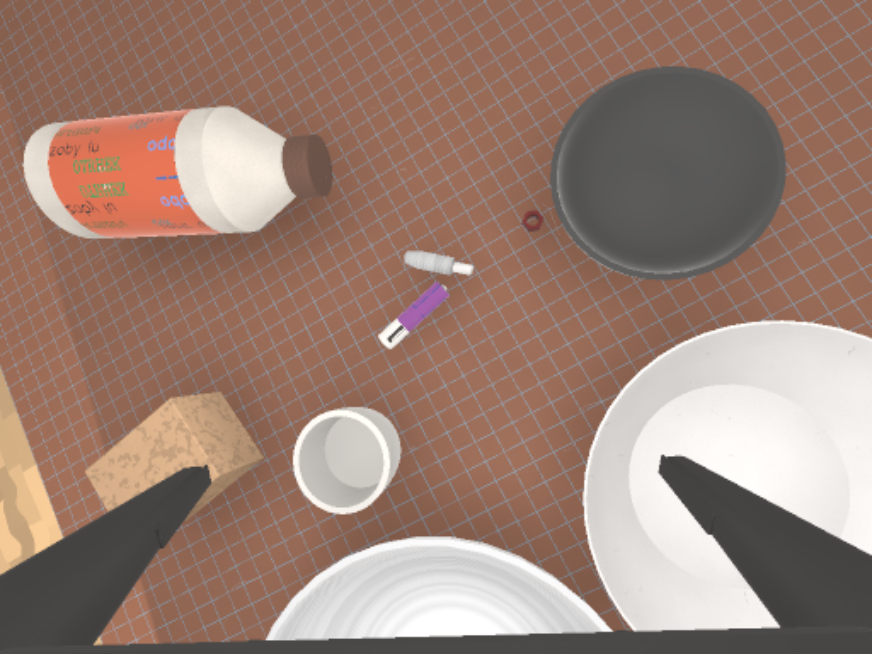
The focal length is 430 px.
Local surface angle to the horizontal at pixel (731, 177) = 47°
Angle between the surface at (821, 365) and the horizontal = 54°
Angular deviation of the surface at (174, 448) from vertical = 90°
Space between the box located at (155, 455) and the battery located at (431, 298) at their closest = 3.8 inches
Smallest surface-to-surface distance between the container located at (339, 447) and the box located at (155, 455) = 1.3 inches
